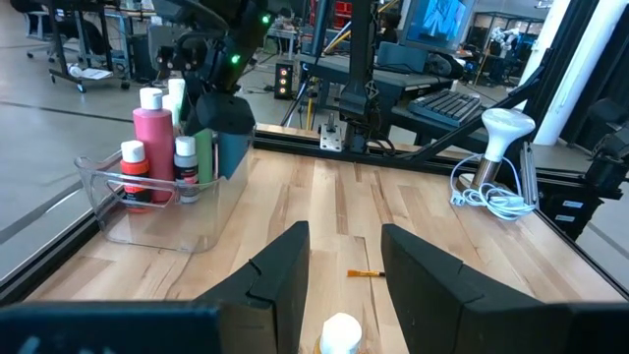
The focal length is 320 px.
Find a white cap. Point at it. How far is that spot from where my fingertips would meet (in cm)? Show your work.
Where the fingertips would meet: pixel (347, 235), depth ≈ 11.0 cm
White cap: pixel (341, 334), depth ≈ 21.5 cm
Ahead = object depth - fingertip depth = 21.5 - 11.0 = 10.5 cm
Right of the fingertips ≈ 0.6 cm
Down from the fingertips ≈ 8.6 cm
Total distance = sqrt(ahead^2 + right^2 + down^2) = sqrt(10.5^2 + 0.6^2 + 8.6^2) = 13.6 cm
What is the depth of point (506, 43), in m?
4.328
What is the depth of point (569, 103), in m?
3.583
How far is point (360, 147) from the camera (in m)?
0.735
